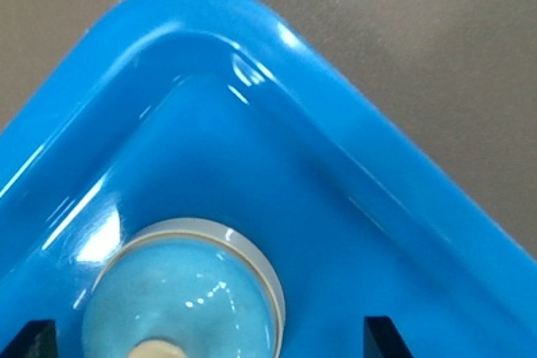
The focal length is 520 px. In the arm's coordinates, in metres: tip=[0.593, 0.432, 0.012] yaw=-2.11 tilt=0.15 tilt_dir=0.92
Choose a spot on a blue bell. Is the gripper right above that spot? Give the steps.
Blue bell: pixel (182, 329)
Spot straight below the gripper: (209, 327)
Offset right in the image ≈ -0.003 m
Offset up in the image ≈ 0.010 m
Image right, in the arm's axes = (cos(yaw), sin(yaw)) = (cos(-2.11), sin(-2.11)) = (-0.513, -0.858)
Image up, in the arm's axes = (-sin(yaw), cos(yaw)) = (0.858, -0.513)
Move = offset right × image right + offset up × image up = -0.003 × (-0.513, -0.858) + 0.010 × (0.858, -0.513) = (0.010, -0.003) m
Goal = tip + move = (0.593, 0.432) + (0.010, -0.003) = (0.603, 0.429) m
Distance to move = √(0.010² + (-0.003)²) = 0.010 m
Lined up (within 0.02 m)? 0.010 < 0.02, so yes
